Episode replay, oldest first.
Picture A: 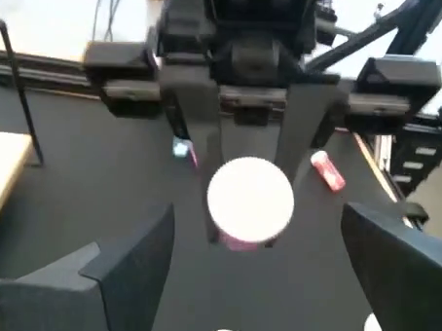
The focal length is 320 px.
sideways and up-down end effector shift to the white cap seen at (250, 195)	0.3 centimeters left / 1.3 centimeters up
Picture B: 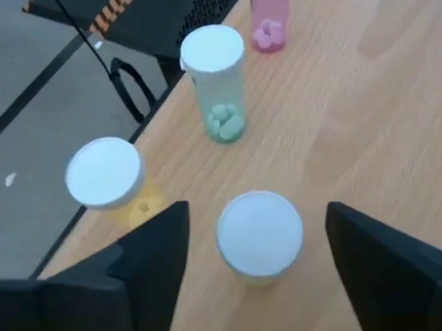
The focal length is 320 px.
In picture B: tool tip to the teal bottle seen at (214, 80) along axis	4.3 centimeters
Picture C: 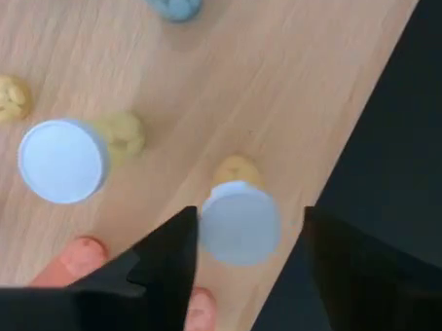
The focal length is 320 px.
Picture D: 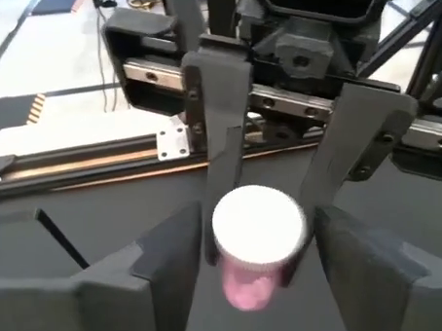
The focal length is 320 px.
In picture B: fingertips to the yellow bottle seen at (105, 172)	5.3 centimeters left / 1.6 centimeters up / 0.5 centimeters forward
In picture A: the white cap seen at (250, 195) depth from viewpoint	9.8 centimeters
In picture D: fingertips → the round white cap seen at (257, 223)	1.6 centimeters
